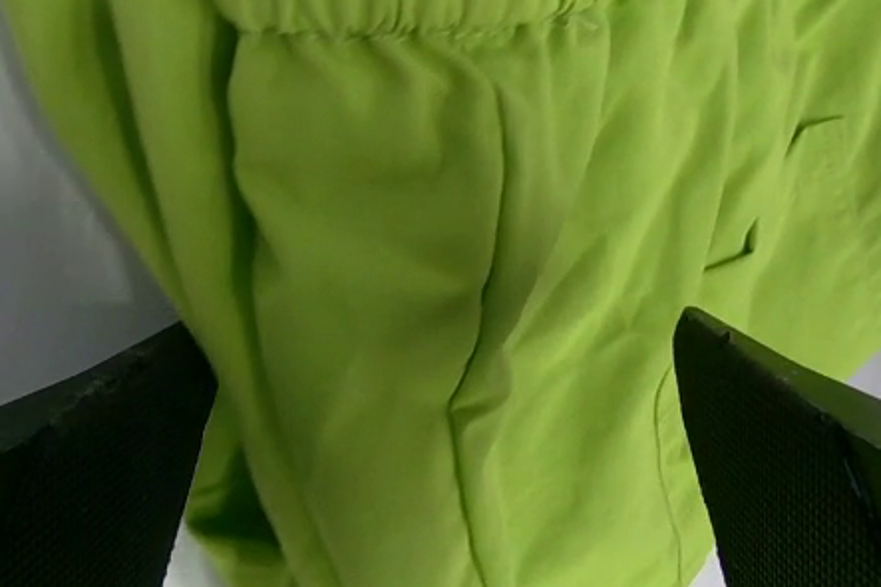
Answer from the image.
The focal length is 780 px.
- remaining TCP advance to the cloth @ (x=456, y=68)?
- In the gripper's forward direction, the gap from the tips to the cloth @ (x=456, y=68) measures 1.4 cm.
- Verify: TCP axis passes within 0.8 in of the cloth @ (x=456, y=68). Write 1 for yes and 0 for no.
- 0
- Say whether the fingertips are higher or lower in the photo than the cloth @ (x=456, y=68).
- In the photo, the fingertips appear lower than the cloth @ (x=456, y=68).
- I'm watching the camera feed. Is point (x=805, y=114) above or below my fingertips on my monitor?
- Point (x=805, y=114) appears above the fingertips in the image.
